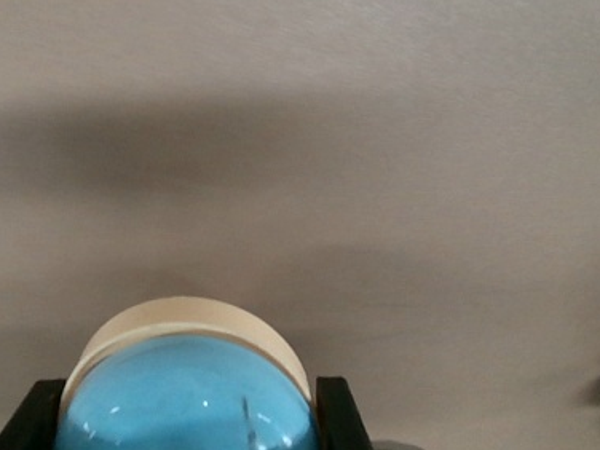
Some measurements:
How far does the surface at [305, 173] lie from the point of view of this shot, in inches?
7.5 in
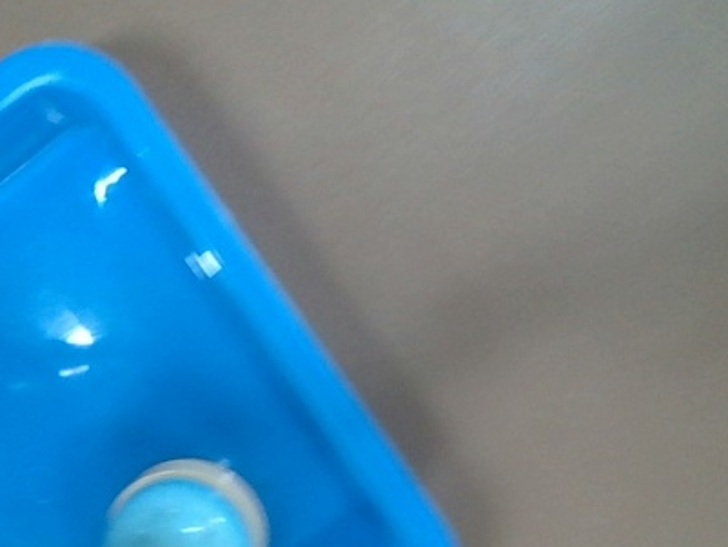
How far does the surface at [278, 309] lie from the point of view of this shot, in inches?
9.7 in
